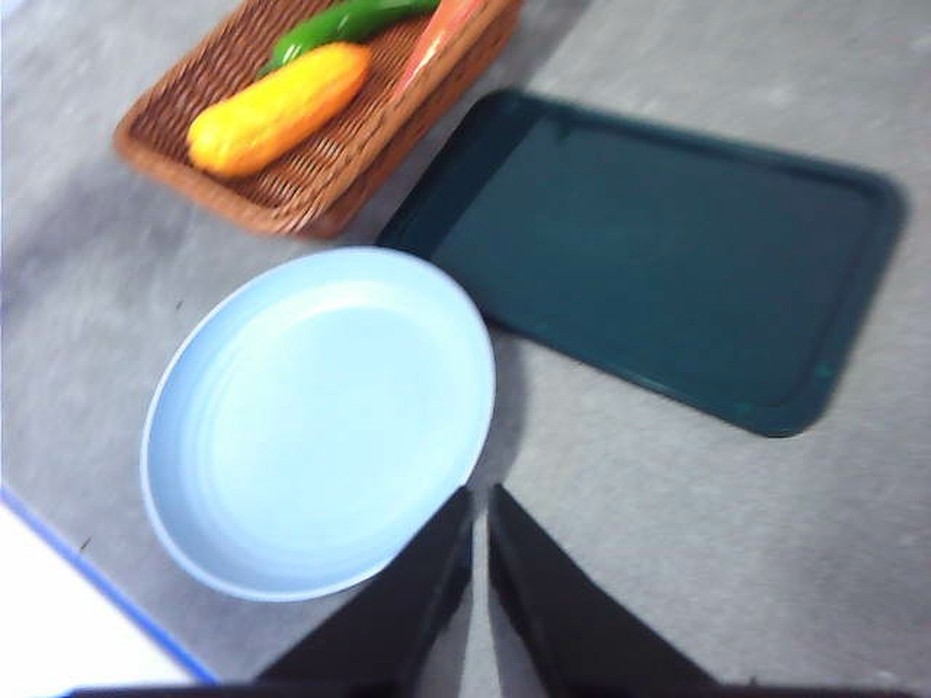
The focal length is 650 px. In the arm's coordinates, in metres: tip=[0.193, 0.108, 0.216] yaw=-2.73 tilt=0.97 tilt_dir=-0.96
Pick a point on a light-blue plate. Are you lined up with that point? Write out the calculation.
Light-blue plate: pixel (322, 410)
Going straight down, the gripper lands at: (604, 655)
Error right in the image ≈ -0.144 m
Error up in the image ≈ 0.130 m
Image right, in the arm's axes = (cos(yaw), sin(yaw)) = (cos(-2.73), sin(-2.73)) = (-0.916, -0.400)
Image up, in the arm's axes = (-sin(yaw), cos(yaw)) = (0.400, -0.916)
Move = error right × image right + error up × image up = -0.144 × (-0.916, -0.400) + 0.130 × (0.400, -0.916) = (0.184, -0.061) m
New position = tip + move = (0.193, 0.108) + (0.184, -0.061) = (0.377, 0.047) m
Distance to move = √(0.184² + (-0.061)²) = 0.194 m
Lined up (within 0.02 m)? 0.194 ≥ 0.02, so no
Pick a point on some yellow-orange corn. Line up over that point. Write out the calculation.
Yellow-orange corn: pixel (253, 127)
Going straight down, the gripper lands at: (604, 655)
Error right in the image ≈ -0.183 m
Error up in the image ≈ 0.307 m
Image right, in the arm's axes = (cos(yaw), sin(yaw)) = (cos(-2.73), sin(-2.73)) = (-0.916, -0.400)
Image up, in the arm's axes = (-sin(yaw), cos(yaw)) = (0.400, -0.916)
Move = error right × image right + error up × image up = -0.183 × (-0.916, -0.400) + 0.307 × (0.400, -0.916) = (0.290, -0.208) m
New position = tip + move = (0.193, 0.108) + (0.290, -0.208) = (0.483, -0.100) m
Distance to move = √(0.290² + (-0.208)²) = 0.357 m
Lined up already (within 0.02 m)? 0.357 ≥ 0.02, so no
